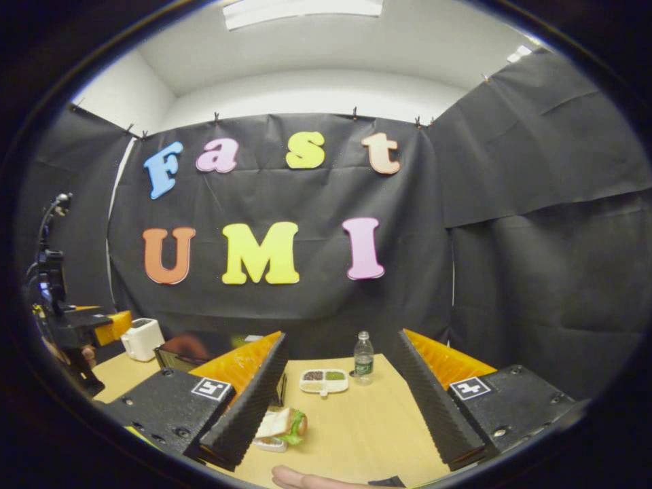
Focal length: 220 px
Tell me how far into the scene the small divided dish sits, measured from the camera. [centimetres] Leave out the unit.
61.6
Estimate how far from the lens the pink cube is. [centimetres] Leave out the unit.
pink cube not visible
